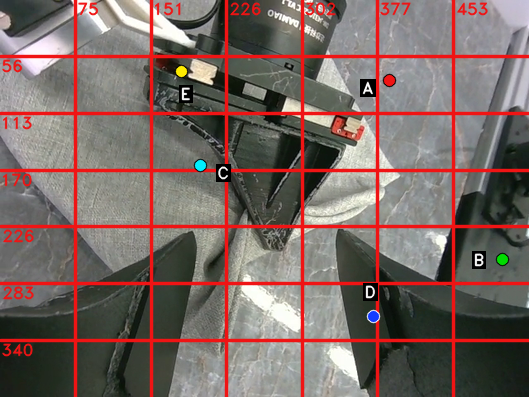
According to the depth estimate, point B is 34.9 cm from the camera.
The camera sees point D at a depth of 9.8 cm.
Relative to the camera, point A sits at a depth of 33.1 cm.
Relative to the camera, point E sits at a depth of 13.0 cm.
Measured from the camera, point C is 21.4 cm away.
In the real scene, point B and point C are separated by 33.9 cm, point to point.
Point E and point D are 11.5 cm apart.
